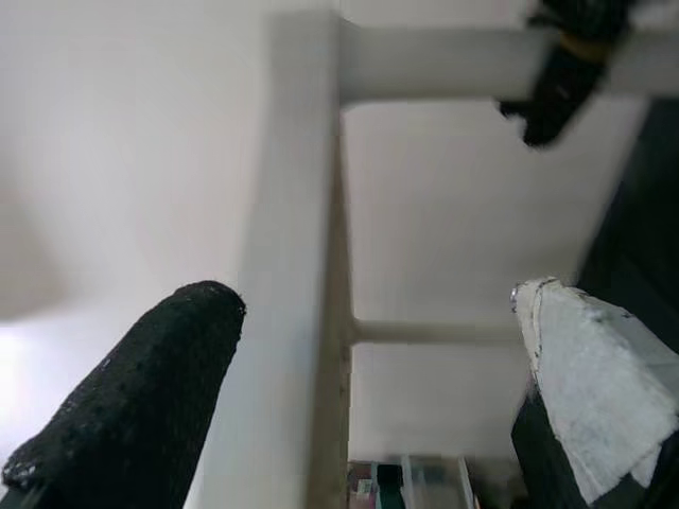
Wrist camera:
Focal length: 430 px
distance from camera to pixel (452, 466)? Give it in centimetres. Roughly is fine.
104
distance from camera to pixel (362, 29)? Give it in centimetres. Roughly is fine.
25
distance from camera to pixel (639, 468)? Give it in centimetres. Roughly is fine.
6
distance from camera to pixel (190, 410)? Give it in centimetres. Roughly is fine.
7
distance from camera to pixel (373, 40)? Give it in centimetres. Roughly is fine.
25
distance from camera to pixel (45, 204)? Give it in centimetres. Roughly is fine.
73
